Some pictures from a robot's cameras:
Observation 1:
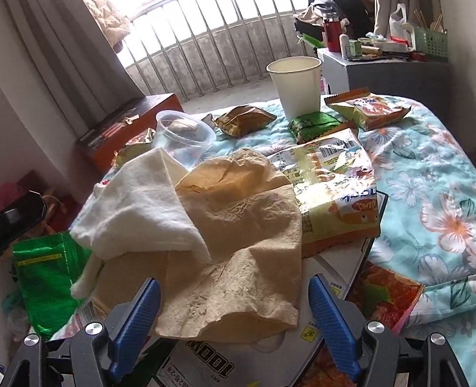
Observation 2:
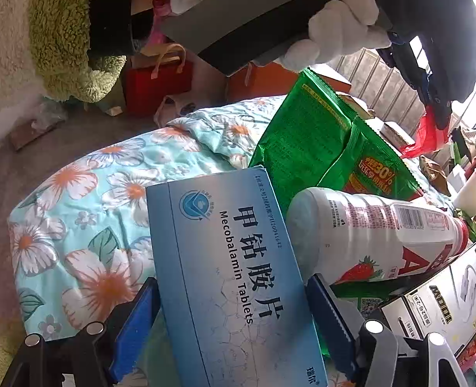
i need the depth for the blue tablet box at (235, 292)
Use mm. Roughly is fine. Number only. 103
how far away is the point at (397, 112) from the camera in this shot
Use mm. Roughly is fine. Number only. 1786
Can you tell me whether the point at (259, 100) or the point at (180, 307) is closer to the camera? point at (180, 307)
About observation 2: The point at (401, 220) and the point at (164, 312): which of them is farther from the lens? point at (401, 220)
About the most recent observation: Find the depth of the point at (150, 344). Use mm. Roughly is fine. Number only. 110
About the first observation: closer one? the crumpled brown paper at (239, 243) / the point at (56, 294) crumpled brown paper at (239, 243)
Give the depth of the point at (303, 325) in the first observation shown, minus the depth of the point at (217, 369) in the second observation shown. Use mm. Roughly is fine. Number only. 24
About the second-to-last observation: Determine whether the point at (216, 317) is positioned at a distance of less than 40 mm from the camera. No.
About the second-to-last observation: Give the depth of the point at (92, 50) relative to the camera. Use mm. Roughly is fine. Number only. 936
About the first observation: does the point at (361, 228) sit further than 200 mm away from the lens No.
